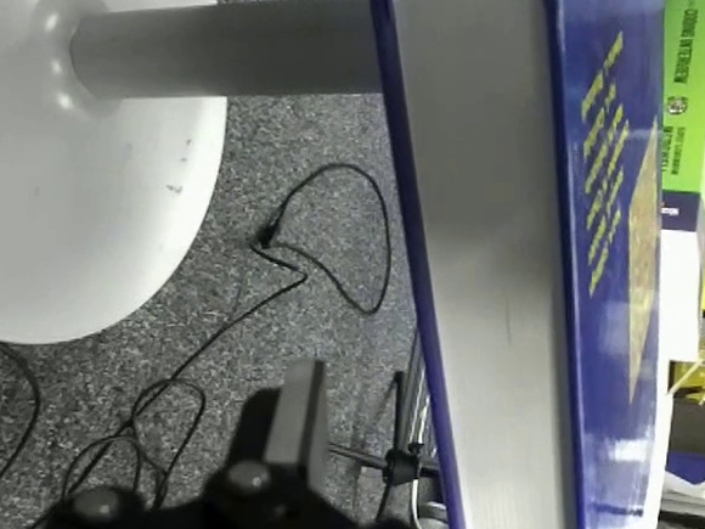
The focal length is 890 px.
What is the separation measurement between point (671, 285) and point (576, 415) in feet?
1.22

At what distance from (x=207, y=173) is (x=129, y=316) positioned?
0.673ft

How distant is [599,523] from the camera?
0.736 feet

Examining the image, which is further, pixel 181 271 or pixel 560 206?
pixel 181 271

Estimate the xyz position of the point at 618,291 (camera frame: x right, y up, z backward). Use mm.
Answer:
(70, -7, -230)

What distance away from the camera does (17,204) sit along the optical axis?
34.37 inches

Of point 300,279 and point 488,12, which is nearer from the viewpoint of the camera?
point 488,12

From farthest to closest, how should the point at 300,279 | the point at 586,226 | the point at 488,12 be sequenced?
the point at 300,279 → the point at 586,226 → the point at 488,12

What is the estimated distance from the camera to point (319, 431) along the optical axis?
0.14 meters

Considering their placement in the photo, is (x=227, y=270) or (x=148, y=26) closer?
(x=148, y=26)

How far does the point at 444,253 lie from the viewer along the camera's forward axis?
18.4 centimetres

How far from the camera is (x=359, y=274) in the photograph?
1.64 metres

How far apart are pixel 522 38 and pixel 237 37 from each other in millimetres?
726

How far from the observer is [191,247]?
1200 mm

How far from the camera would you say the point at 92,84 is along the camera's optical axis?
94.2cm

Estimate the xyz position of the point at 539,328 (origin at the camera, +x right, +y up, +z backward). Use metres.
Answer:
(0.039, -0.013, -0.182)

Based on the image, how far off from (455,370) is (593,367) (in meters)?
0.03

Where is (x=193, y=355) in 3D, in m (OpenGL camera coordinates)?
(-0.214, -0.124, -1.208)

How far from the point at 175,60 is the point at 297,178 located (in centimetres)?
56.2

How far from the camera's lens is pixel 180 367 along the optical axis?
1182 mm

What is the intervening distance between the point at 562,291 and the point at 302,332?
4.246 feet

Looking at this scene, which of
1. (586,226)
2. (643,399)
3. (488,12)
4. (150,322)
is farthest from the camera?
(150,322)

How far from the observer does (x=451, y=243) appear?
18.2 centimetres
